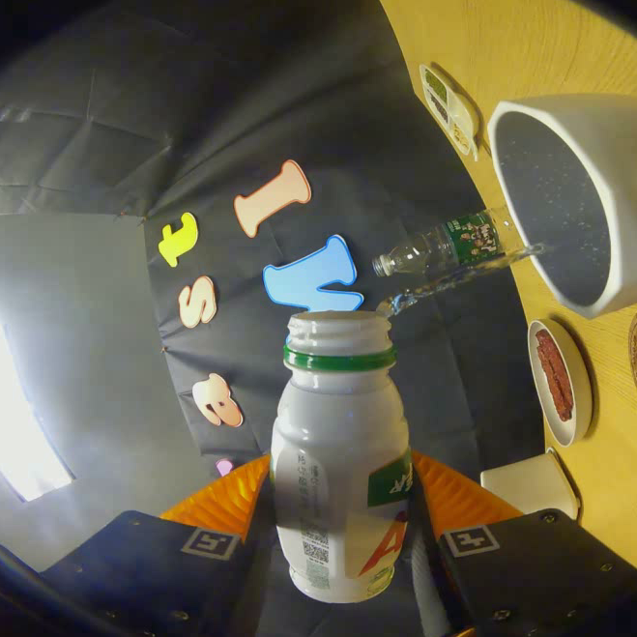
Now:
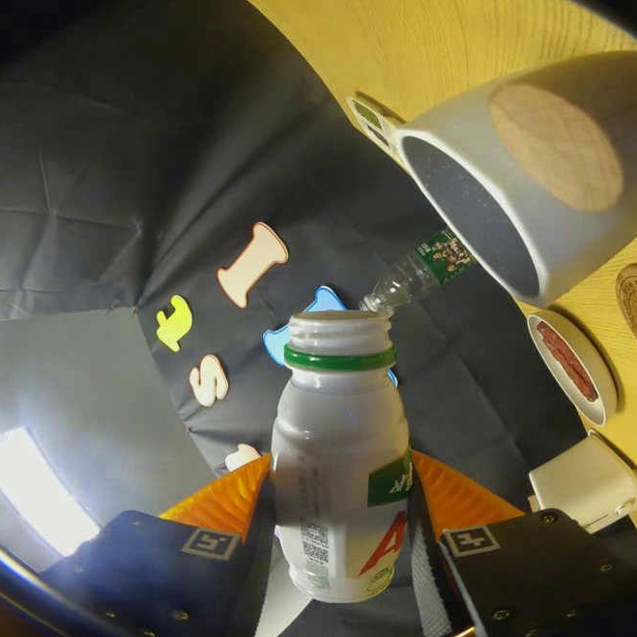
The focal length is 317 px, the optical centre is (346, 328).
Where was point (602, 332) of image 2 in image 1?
[599, 359]
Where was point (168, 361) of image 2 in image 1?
[163, 275]
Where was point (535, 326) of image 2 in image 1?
[534, 331]
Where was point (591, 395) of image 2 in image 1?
[564, 415]
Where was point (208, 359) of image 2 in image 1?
[202, 280]
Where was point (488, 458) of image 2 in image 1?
[446, 447]
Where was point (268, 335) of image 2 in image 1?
[269, 270]
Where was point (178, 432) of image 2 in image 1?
[153, 350]
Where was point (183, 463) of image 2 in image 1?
[149, 382]
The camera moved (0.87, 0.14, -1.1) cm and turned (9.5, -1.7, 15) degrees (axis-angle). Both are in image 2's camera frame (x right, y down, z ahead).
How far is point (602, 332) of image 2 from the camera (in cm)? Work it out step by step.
In image 1: (599, 359)
Lens distortion: too large to triangulate
Estimated depth ≈ 23.3 cm
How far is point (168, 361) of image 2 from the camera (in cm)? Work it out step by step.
In image 1: (163, 275)
Lens distortion: too large to triangulate
Estimated depth ≈ 120.5 cm
